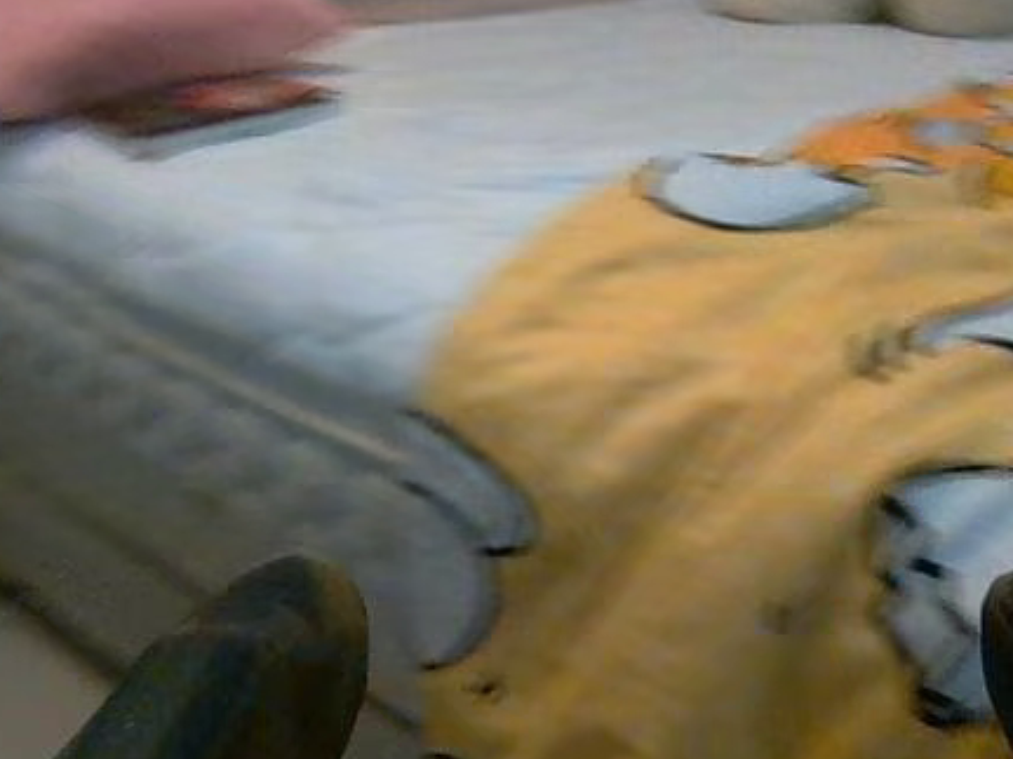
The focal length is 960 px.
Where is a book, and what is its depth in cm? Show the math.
Location: (189, 116)
Endpoints: (103, 136), (326, 86)
Size in the image = √((326 − 103)² + (136 − 86)²) = 229 px
Real size ≈ 19.9 cm
Depth = focal length × real size ÷ size in the image = 960 × 19.9 ÷ 229 = 83.4 cm
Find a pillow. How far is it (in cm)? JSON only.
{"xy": [10, 38], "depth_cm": 81.2}
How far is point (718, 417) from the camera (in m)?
0.409
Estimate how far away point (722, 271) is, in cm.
47.6
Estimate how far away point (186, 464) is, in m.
0.681
